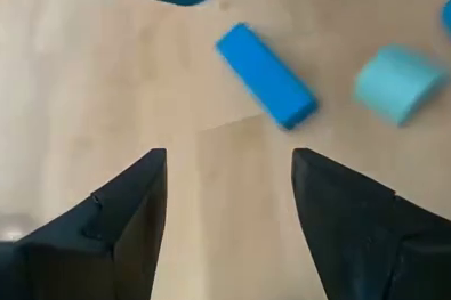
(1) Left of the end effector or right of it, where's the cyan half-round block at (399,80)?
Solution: Right
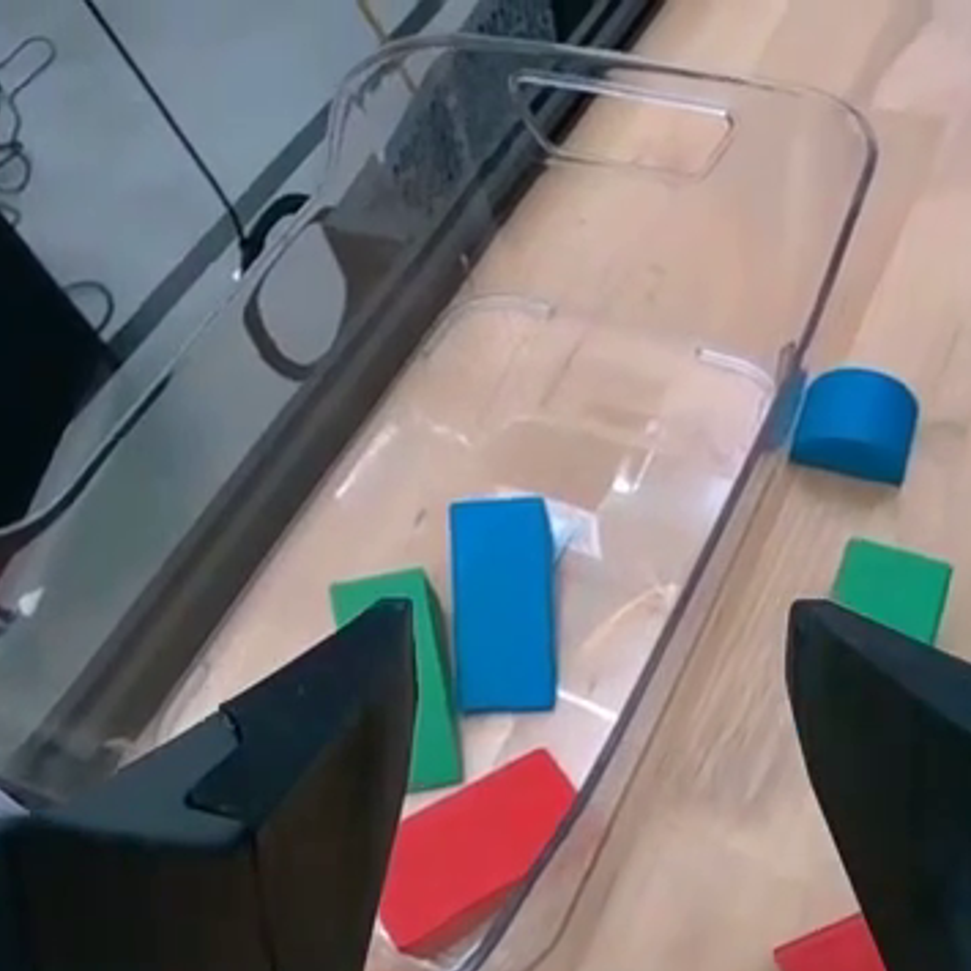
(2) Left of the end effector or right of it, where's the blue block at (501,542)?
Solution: Left
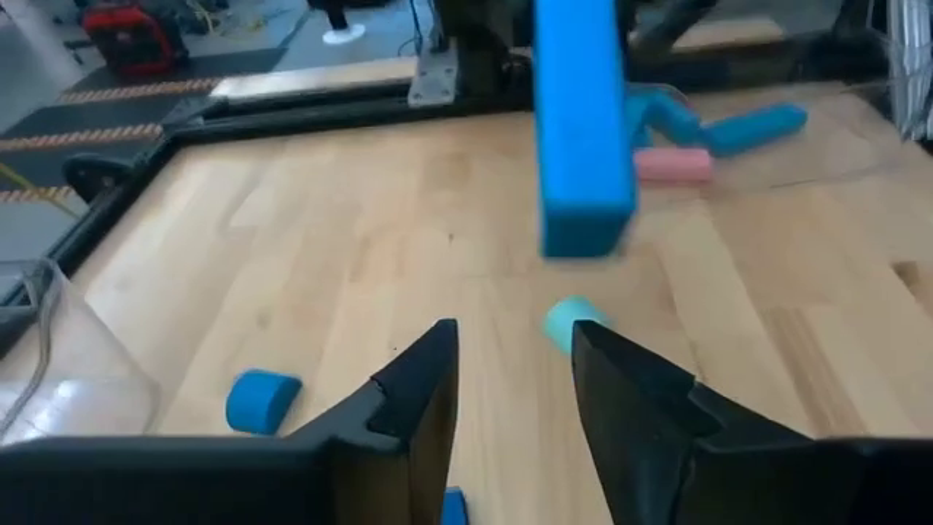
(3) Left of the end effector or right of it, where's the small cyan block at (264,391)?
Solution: Left
